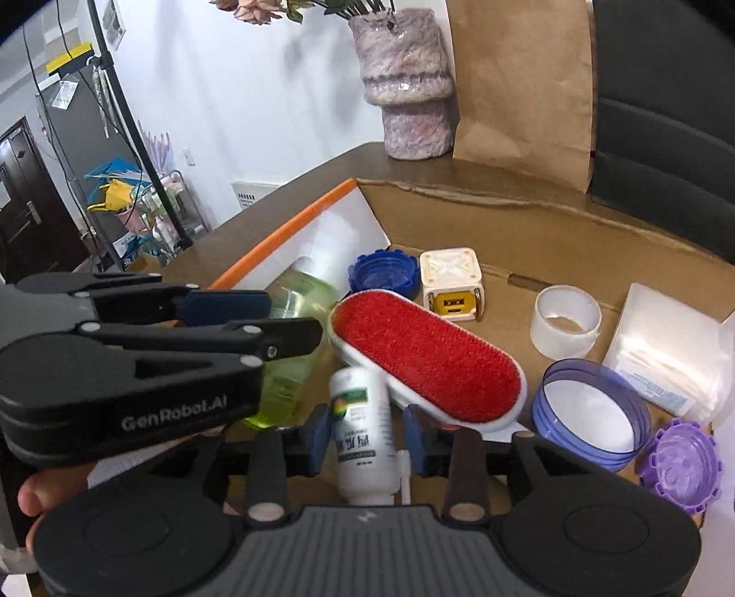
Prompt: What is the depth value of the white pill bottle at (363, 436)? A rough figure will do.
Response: The camera is 5 in from the white pill bottle at (363, 436).

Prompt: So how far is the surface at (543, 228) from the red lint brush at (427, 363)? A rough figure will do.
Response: About 5 in.

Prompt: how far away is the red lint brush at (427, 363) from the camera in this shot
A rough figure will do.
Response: 7 in.

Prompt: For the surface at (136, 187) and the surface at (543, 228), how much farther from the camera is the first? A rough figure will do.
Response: Depth difference is 55 in.

